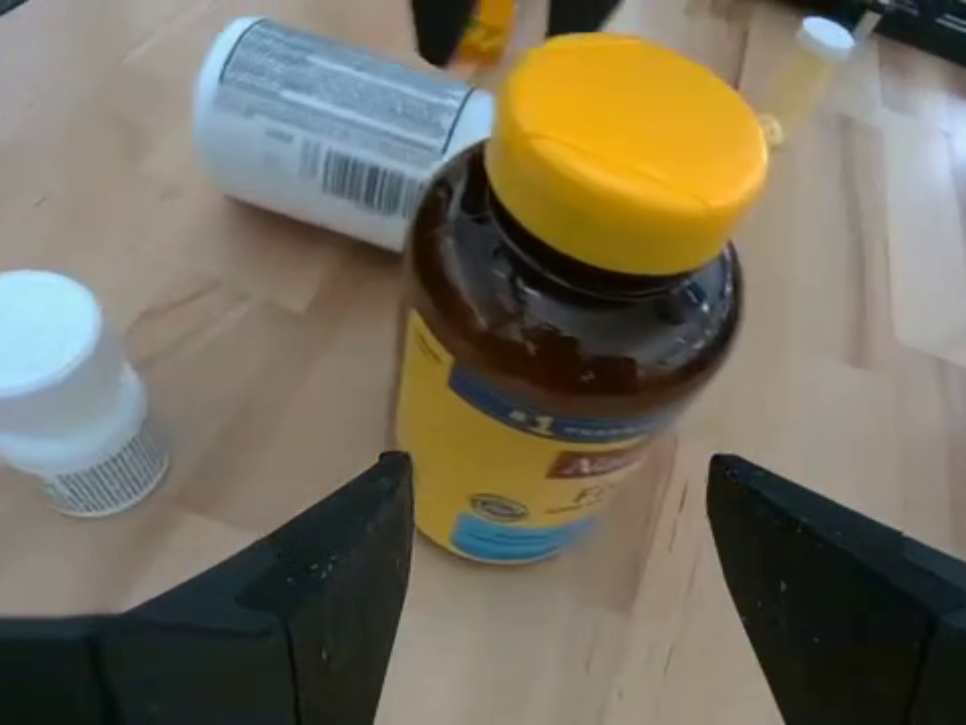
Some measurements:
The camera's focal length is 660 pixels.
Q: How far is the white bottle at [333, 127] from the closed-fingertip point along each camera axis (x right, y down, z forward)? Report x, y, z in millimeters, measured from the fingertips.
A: (-67, -94, 99)
